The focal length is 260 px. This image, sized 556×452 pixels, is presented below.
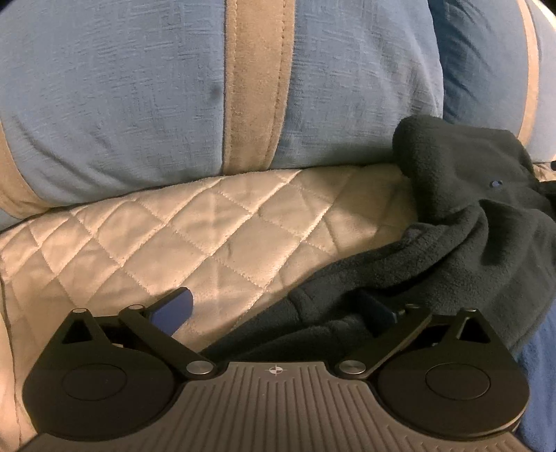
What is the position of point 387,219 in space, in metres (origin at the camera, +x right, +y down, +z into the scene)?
(0.088, -0.009, 0.190)

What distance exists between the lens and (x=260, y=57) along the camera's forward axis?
159 millimetres

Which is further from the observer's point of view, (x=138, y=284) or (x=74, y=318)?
(x=138, y=284)

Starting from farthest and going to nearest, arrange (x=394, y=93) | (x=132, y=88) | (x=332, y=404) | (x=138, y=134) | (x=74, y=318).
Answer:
(x=394, y=93) → (x=138, y=134) → (x=132, y=88) → (x=74, y=318) → (x=332, y=404)

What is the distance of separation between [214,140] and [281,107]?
0.200 ft

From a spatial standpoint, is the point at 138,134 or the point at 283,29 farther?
the point at 138,134

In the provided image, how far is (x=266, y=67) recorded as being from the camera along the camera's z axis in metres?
0.165

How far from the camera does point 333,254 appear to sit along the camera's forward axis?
0.171m

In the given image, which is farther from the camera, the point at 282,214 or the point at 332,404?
the point at 282,214

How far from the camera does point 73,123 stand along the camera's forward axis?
5.38 inches

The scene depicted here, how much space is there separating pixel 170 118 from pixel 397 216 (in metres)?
0.196

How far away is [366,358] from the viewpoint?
64 millimetres

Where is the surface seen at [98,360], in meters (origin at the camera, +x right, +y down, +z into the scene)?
(-0.050, 0.037, 0.053)

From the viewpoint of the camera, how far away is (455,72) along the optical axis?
8.30 inches

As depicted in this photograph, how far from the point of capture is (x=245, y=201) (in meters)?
0.198

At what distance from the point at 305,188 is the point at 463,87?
10.23 inches

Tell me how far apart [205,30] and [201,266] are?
16.6cm

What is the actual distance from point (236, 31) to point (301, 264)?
0.566ft

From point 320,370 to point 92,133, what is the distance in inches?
8.35

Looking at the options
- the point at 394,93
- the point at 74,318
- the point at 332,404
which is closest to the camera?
the point at 332,404

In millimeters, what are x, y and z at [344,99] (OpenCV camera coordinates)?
(60, -115, 198)

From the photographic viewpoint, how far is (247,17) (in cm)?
13.7

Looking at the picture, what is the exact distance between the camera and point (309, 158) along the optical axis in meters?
0.222
